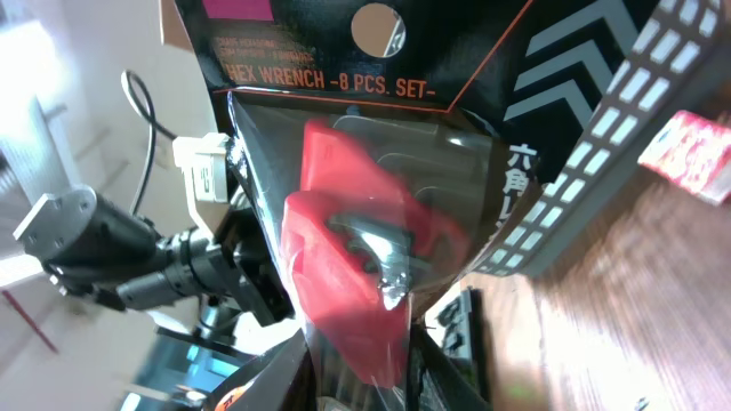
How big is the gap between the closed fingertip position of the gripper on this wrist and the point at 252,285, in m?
0.172

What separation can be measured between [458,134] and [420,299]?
1.51 inches

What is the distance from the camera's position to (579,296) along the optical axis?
394 mm

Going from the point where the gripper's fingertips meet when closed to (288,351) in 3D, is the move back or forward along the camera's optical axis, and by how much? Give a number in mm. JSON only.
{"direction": "back", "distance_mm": 19}

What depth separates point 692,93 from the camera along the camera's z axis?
0.332 meters

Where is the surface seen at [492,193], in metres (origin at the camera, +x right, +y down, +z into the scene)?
(0.029, -0.002, 0.082)

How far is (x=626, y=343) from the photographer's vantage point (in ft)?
1.068

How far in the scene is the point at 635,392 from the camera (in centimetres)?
30.3

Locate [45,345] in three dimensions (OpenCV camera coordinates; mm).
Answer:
(-2284, 1016, 2644)

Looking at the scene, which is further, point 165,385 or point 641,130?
point 165,385

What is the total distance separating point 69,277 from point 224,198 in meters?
0.115

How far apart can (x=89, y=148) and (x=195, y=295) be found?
280.5cm

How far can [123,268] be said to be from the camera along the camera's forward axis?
273mm

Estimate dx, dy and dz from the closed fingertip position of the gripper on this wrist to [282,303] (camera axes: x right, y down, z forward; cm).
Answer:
(-5.7, 3.6, 17.1)

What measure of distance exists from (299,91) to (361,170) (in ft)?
0.073

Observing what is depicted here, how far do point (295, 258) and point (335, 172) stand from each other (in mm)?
22

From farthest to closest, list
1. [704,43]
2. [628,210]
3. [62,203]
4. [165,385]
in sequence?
1. [165,385]
2. [628,210]
3. [704,43]
4. [62,203]

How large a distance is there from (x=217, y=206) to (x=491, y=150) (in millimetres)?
238

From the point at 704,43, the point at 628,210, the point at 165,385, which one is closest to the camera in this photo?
the point at 704,43

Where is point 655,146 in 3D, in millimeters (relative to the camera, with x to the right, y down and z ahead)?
(266, -53, 333)

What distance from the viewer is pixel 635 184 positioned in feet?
1.227

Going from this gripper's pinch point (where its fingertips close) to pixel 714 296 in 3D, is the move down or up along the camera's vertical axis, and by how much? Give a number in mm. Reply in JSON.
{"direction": "down", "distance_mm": 33}

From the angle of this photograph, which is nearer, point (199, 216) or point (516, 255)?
point (199, 216)

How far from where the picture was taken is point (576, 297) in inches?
15.68

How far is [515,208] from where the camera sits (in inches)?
3.23

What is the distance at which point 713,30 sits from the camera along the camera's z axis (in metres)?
0.307

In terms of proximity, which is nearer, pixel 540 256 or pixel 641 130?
pixel 641 130
